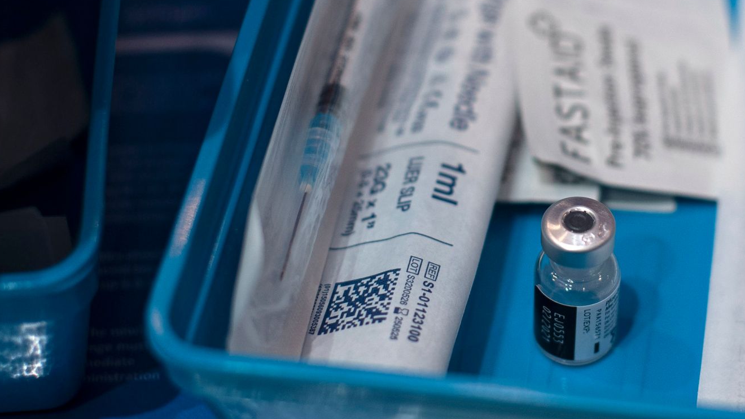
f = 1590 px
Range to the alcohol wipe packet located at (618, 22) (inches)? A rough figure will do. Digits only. 14
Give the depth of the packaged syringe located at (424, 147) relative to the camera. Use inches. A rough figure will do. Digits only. 13
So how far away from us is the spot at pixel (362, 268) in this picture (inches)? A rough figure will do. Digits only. 12
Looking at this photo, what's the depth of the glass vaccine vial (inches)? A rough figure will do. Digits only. 11
